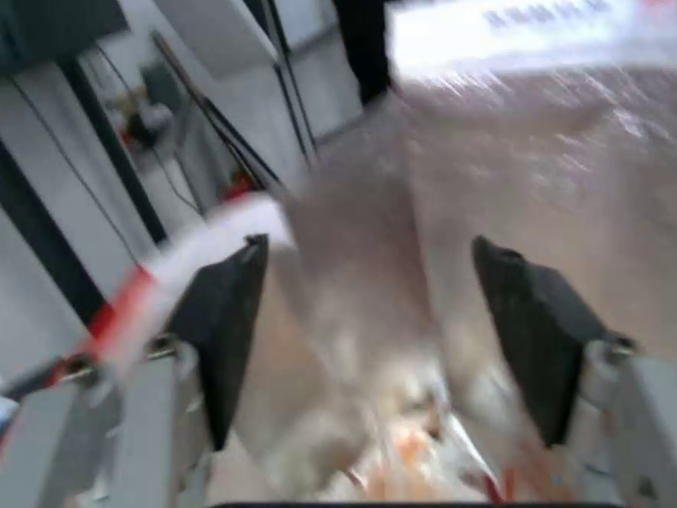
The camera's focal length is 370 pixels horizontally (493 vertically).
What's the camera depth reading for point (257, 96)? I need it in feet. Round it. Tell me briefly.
I'd say 9 feet.
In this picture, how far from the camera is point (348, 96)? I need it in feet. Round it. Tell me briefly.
Maybe 9 feet.
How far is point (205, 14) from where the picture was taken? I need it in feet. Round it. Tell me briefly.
That's 5 feet.
